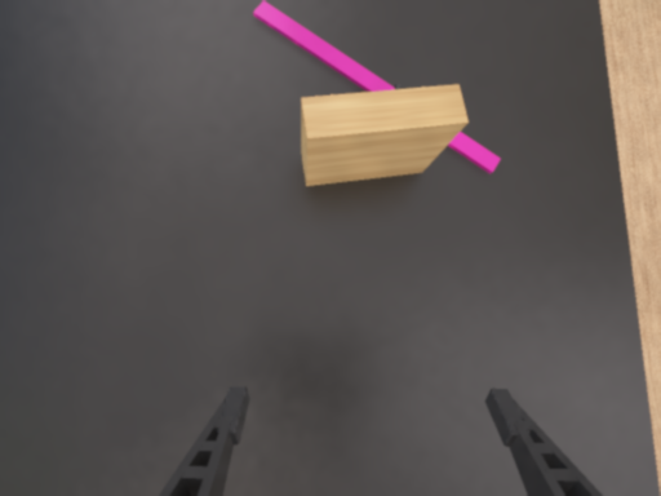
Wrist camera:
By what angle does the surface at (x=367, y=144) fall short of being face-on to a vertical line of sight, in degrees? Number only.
90
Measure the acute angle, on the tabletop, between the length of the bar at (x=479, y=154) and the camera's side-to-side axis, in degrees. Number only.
34
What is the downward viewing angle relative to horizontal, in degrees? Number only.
79
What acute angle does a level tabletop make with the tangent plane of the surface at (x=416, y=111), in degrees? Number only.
0
